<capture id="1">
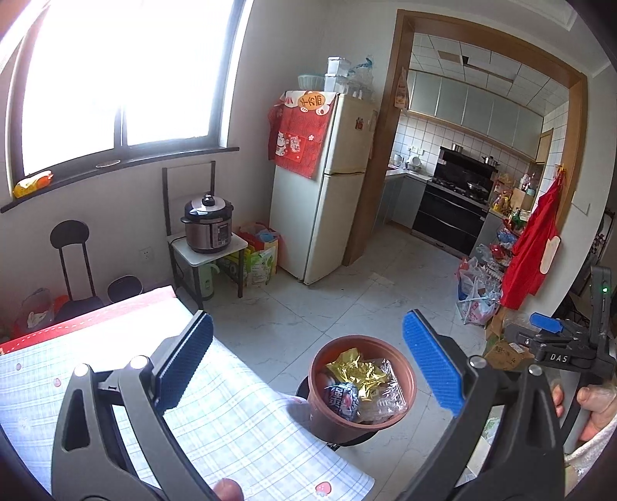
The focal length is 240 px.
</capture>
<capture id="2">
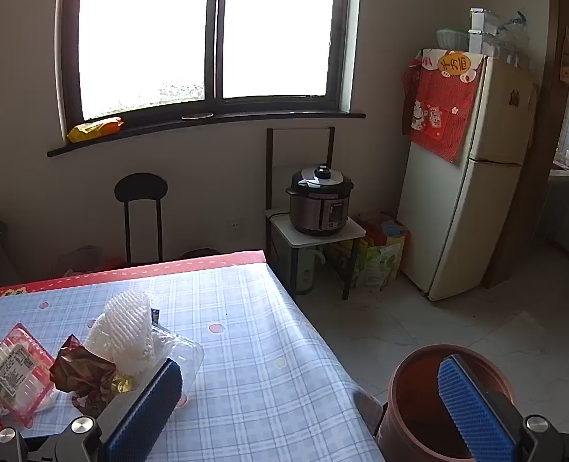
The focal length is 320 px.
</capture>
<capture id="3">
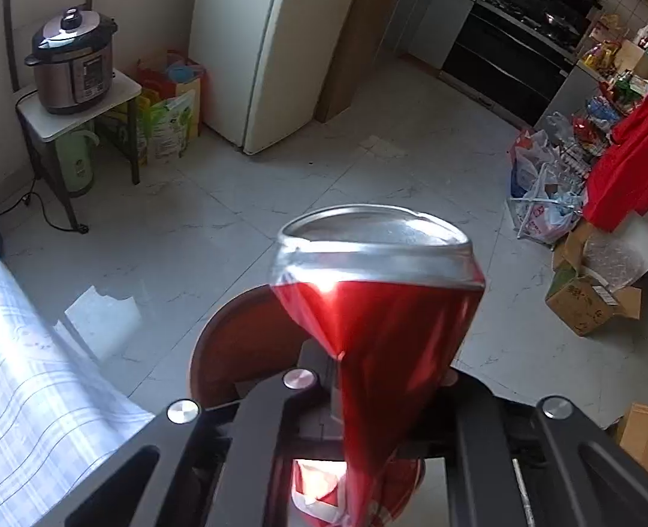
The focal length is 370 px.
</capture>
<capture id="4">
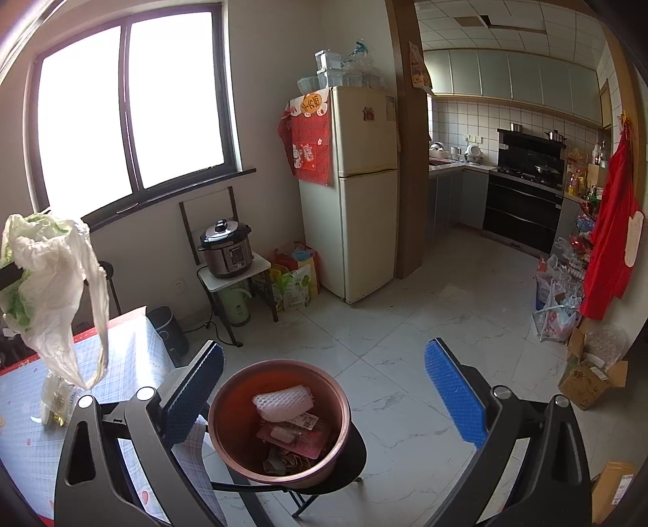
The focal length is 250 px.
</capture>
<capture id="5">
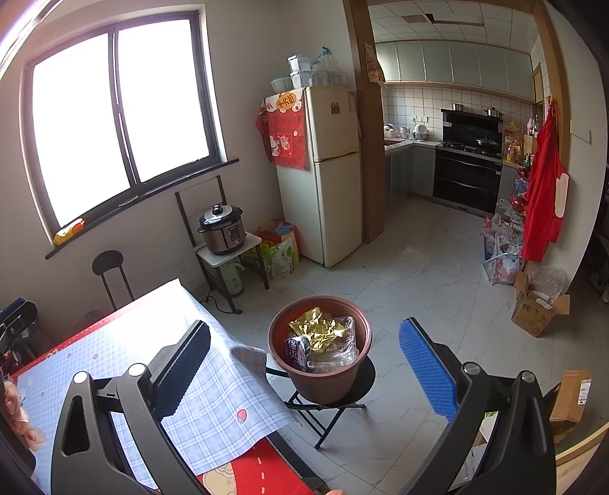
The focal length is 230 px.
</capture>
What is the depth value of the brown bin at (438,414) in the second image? 0.58 m.
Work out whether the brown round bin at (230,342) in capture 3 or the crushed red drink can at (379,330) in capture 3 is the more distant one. The brown round bin.
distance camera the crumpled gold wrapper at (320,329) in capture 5 0.60 m.
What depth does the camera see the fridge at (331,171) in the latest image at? 1.53 m.
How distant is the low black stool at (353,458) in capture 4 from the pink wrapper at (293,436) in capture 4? 0.20 m.
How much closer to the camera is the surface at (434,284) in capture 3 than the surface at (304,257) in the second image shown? 1.55 m.
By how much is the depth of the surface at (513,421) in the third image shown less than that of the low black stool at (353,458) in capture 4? 0.42 m.
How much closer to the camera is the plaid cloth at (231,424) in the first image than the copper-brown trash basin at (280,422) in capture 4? 0.16 m.
